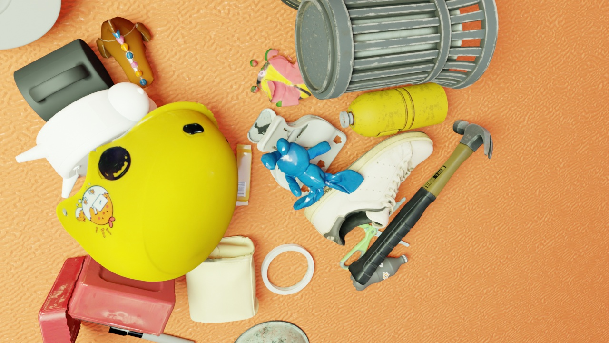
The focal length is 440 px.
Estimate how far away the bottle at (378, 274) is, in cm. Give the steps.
Opposite edges: (353, 285), (406, 257)
Real size ~ 11.0 cm
Apparent size = sqrt((406 - 353)**2 + (285 - 257)**2) = 60 px
Depth = focal length * real size / apparent size = 440 * 11.0 / 60 = 80.7 cm
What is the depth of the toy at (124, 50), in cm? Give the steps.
Opposite edges: (130, 21), (130, 82)
Real size ~ 7.8 cm
Apparent size = 82 - 21 = 61 px
Depth = focal length * real size / apparent size = 440 * 7.8 / 61 = 56.3 cm
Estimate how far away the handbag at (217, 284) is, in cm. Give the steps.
Opposite edges: (224, 237), (224, 322)
Real size ~ 13.5 cm
Apparent size = 322 - 237 = 85 px
Depth = focal length * real size / apparent size = 440 * 13.5 / 85 = 69.9 cm
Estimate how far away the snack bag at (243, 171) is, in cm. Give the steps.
Opposite edges: (244, 144), (243, 205)
Real size ~ 9.6 cm
Apparent size = sqrt((244 - 243)**2 + (205 - 144)**2) = 61 px
Depth = focal length * real size / apparent size = 440 * 9.6 / 61 = 69.2 cm
